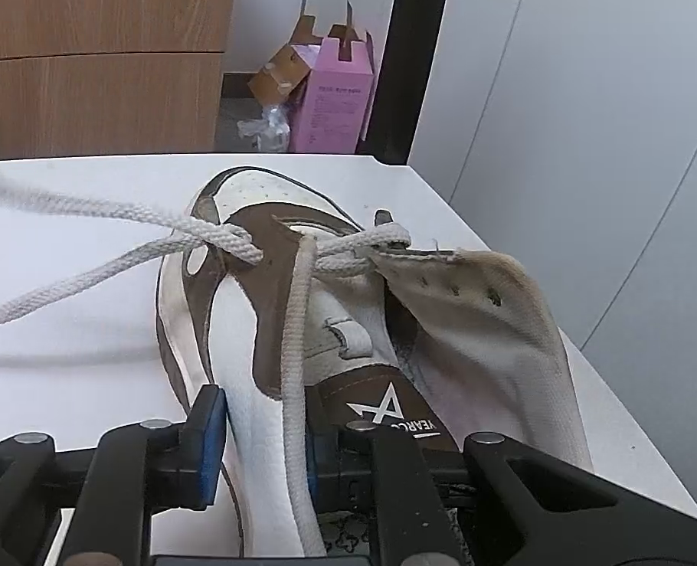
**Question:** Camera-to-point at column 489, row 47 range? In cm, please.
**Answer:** The point at column 489, row 47 sits about 80.9 centimetres away.

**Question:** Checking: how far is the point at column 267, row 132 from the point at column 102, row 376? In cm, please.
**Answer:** Estimated: 87.1 centimetres.

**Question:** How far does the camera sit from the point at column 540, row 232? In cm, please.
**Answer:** Its depth is about 77.3 centimetres.

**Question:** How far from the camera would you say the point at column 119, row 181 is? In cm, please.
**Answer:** I'd say 32.9 centimetres.

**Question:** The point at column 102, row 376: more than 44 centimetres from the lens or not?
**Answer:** No

